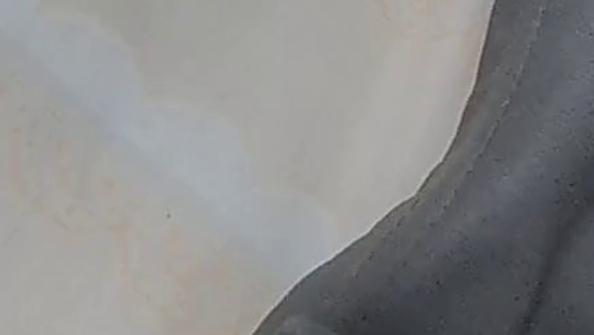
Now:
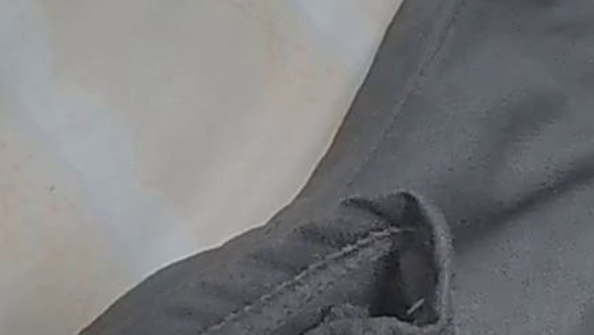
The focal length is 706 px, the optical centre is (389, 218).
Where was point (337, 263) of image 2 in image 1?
[513, 214]
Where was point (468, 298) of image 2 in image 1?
out of view
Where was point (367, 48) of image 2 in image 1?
out of view
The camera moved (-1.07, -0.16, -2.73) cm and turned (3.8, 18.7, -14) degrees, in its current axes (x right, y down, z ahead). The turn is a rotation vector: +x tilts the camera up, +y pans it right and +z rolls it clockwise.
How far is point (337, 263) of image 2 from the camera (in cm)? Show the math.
Same point in image 1: (513, 214)
Lens distortion: small
Corrected for the turn = (513, 214) rotated by (-3.8, -18.7, 14) degrees = (274, 263)
Disparity in x = 274 - 337 = -63 px
Pixels from centre = 274 - 389 = -115 px
Depth = (focal length · move right - pixels from centre · move ahead) / disparity = (706 · (-1.07) - (-115) · (-2.73)) / (-63) = (-755.42 - 313.95) / (-63) = -1069.37 / (-63) = 17.0 cm
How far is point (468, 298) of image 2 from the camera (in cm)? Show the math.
Same point in image 1: out of view, so can't triangulate
Depth ≈ 18.8 cm
